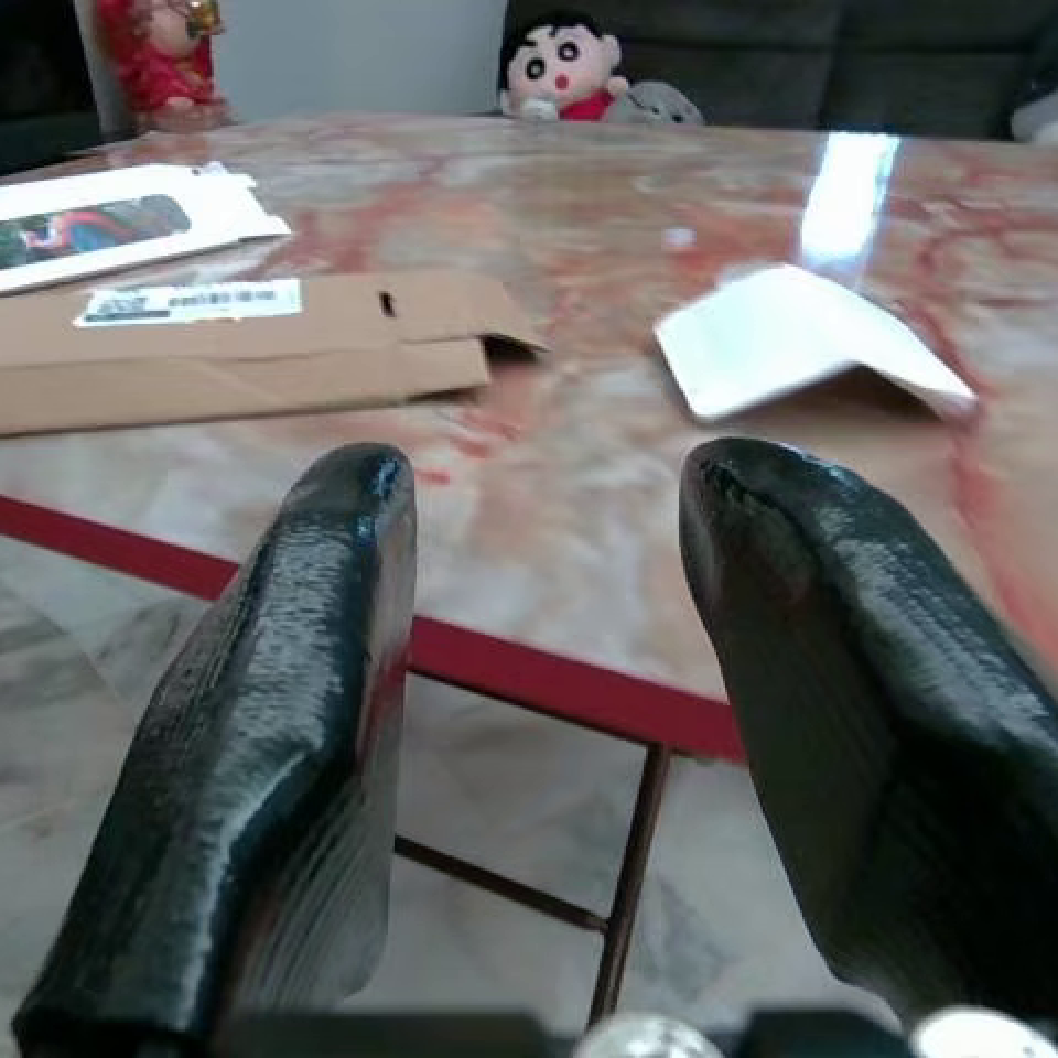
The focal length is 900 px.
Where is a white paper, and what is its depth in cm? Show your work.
Pixel: (781, 329)
Endpoints: (662, 344), (920, 339)
Size in pixels = √((920 - 662)² + (344 - 339)²) = 258 px
Physical size ≈ 9.2 cm
Depth = focal length · physical size / size in pixels = 900 · 9.2 / 258 = 32.1 cm
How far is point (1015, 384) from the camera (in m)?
0.34
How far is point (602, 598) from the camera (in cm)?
22.6
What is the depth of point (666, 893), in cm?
90.8
